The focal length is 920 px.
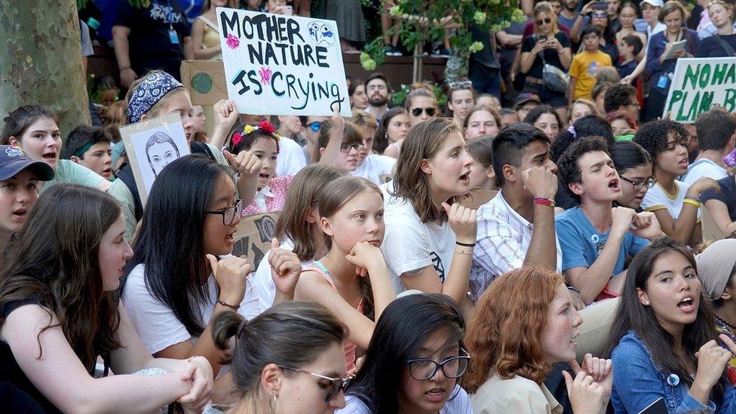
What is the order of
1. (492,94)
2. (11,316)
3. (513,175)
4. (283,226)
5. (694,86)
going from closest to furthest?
(11,316) < (283,226) < (513,175) < (694,86) < (492,94)

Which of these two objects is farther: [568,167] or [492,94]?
[492,94]

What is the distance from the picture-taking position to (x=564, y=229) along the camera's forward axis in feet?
17.2

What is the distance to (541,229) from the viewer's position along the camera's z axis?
474 centimetres

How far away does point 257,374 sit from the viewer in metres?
2.70

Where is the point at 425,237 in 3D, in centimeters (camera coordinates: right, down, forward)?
(28, 15, 447)

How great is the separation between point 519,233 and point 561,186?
1.50 m

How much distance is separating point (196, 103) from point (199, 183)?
3020 millimetres

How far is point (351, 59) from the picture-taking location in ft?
40.7

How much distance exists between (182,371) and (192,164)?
95cm

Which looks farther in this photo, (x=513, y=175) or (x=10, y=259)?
(x=513, y=175)

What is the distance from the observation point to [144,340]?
11.4 ft

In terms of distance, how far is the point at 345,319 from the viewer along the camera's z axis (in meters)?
3.74

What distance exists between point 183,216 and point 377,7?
30.4 feet

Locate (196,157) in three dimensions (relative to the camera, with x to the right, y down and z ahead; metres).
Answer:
(-0.70, -0.20, 3.75)

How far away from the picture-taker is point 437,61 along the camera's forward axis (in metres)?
13.1

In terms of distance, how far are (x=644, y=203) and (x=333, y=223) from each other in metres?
3.26

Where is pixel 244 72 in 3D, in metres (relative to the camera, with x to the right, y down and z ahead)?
(-0.76, -0.83, 5.70)

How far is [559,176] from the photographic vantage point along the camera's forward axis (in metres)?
5.59

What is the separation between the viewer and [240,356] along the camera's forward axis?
2.79 m

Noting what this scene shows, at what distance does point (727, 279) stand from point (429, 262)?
1.63 m

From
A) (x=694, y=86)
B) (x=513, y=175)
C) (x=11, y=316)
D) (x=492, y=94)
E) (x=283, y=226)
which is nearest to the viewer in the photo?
(x=11, y=316)

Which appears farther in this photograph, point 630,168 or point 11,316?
point 630,168
